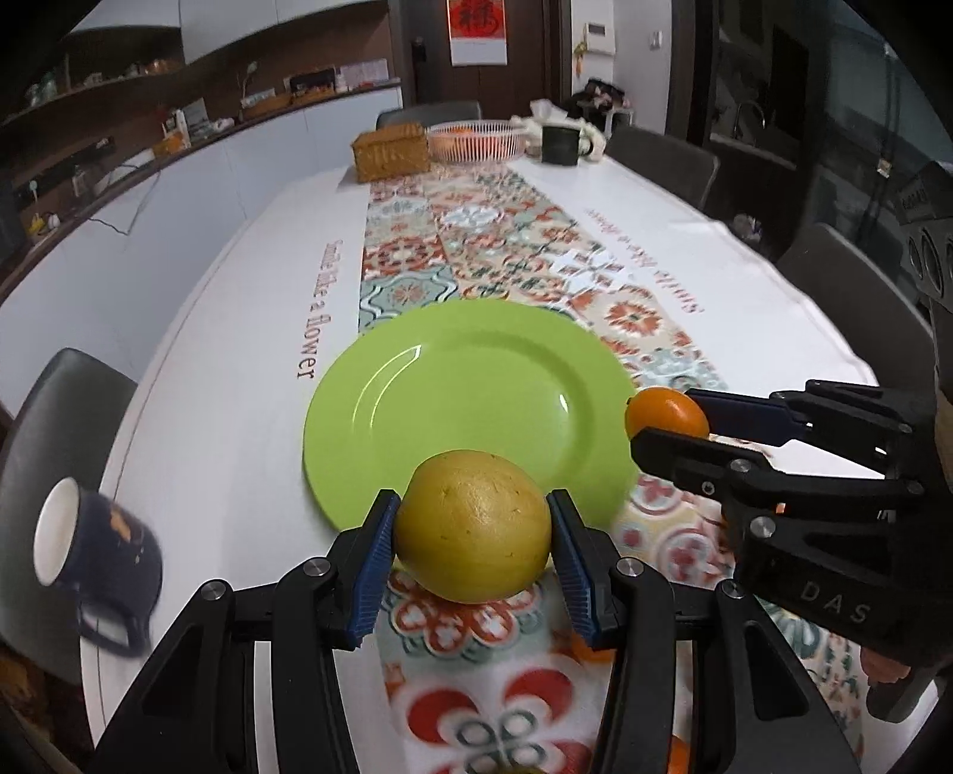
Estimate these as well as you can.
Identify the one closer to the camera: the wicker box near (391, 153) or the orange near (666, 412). orange
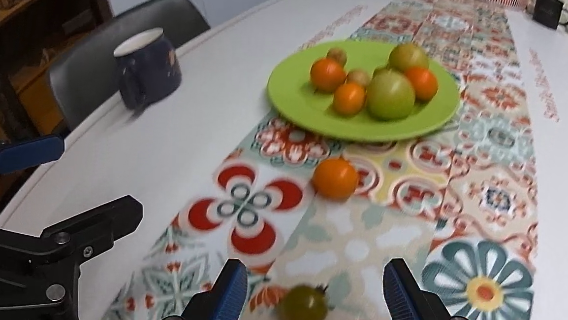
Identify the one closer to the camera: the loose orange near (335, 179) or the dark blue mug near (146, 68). loose orange
